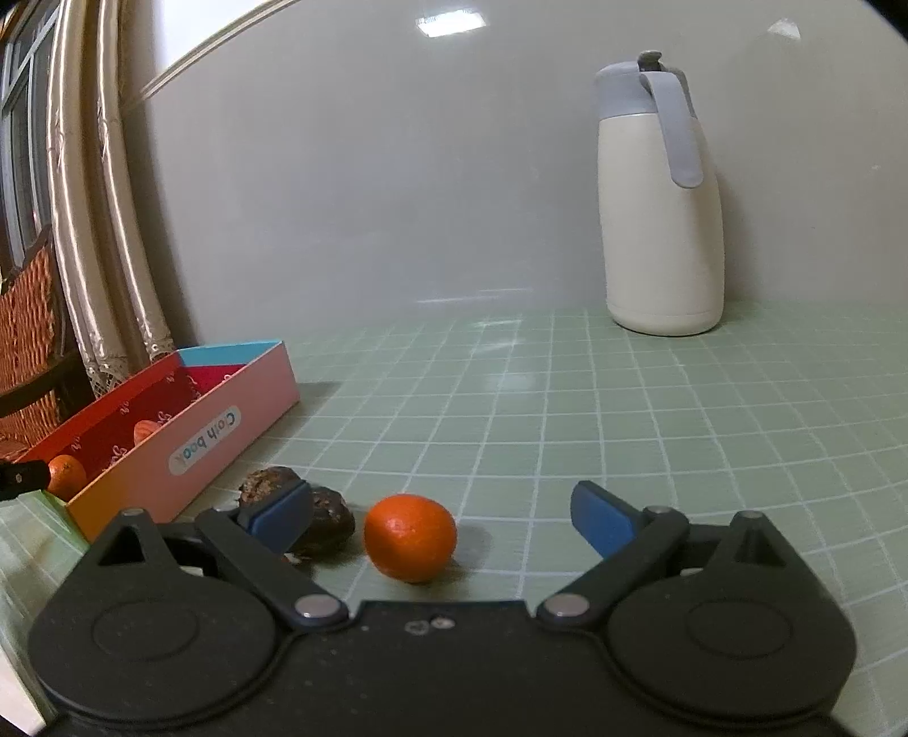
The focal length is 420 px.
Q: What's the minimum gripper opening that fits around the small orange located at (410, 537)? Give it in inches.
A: 1.5 in
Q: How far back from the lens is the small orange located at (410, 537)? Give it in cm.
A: 15.4 cm
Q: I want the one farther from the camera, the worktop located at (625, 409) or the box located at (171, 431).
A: the worktop
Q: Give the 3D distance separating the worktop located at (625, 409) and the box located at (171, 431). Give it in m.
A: 0.296 m
